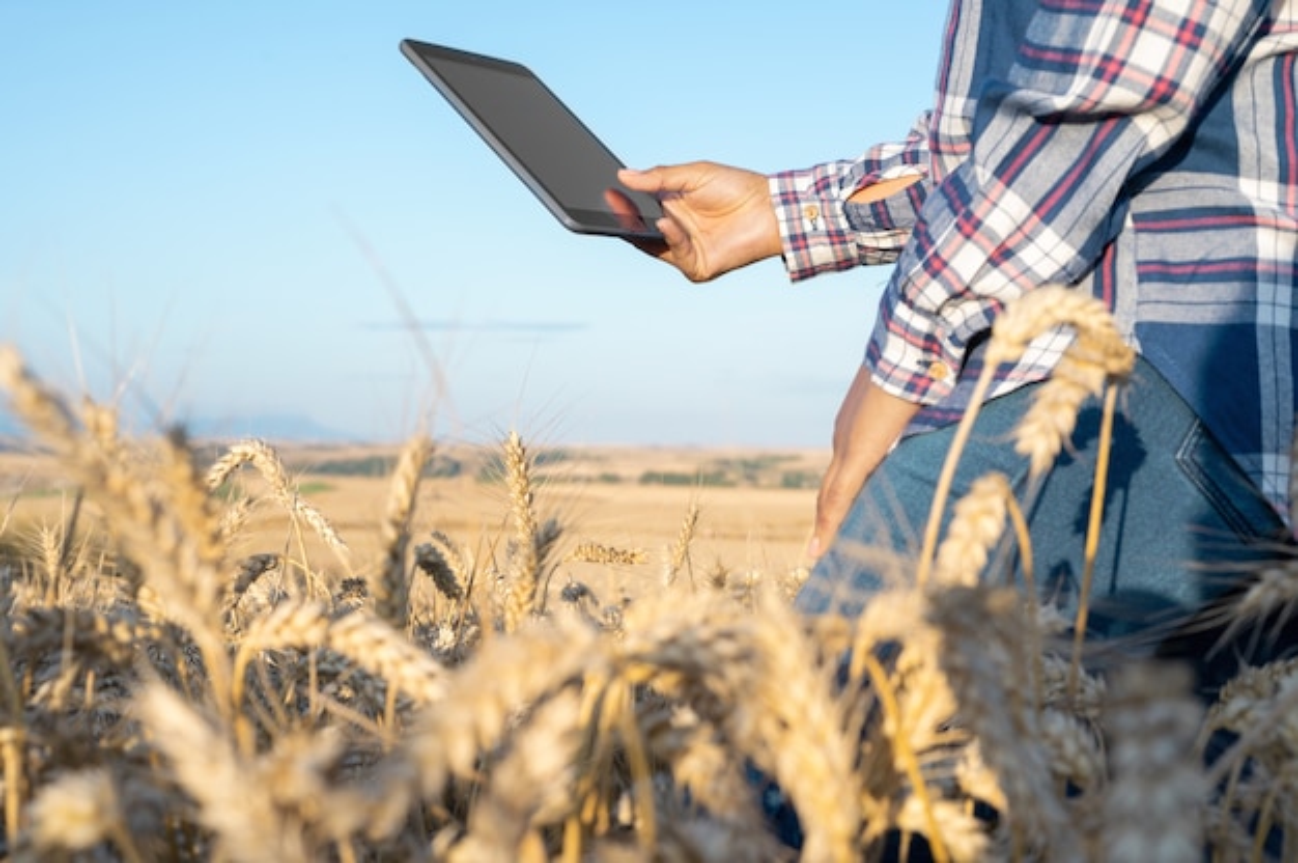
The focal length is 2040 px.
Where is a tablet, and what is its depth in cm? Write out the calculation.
Position in the image: (540, 142)
Endpoints: (405, 40), (658, 239)
Span in pixels = sqrt((658 - 405)^2 + (239 - 40)^2) = 322 px
Physical span: about 25.7 cm
Depth = focal length * physical span / span in pixels = 2040 * 25.7 / 322 = 162.8 cm
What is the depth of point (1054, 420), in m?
0.94
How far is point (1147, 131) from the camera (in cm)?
115.5
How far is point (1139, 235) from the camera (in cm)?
120.9
